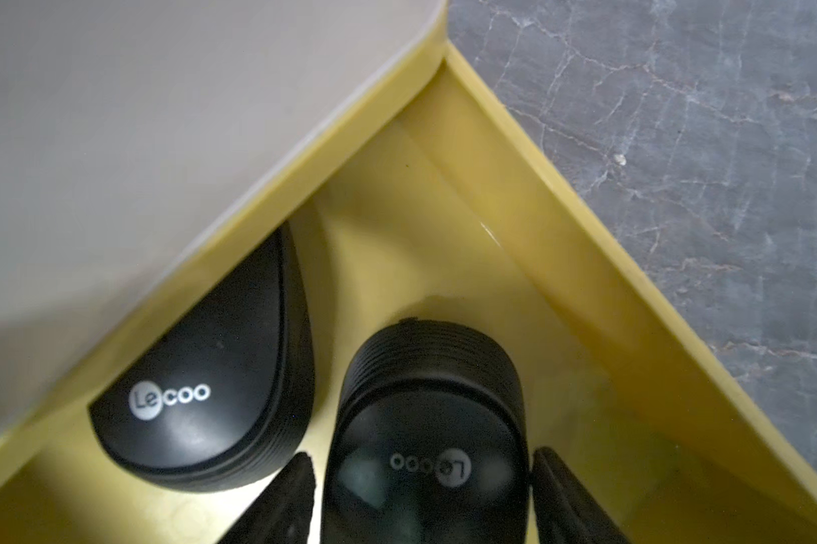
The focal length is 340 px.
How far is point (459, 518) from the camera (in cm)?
8.0
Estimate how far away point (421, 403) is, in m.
0.083
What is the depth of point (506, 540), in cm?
8.3
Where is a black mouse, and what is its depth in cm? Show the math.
Location: (427, 471)
Endpoints: (330, 453), (528, 462)
Size in the image = sqrt((528 - 330)^2 + (462 - 453)^2) = 198 px
Actual size: about 5.0 cm
Depth = focal length * actual size / size in the image = 340 * 5.0 / 198 = 8.6 cm
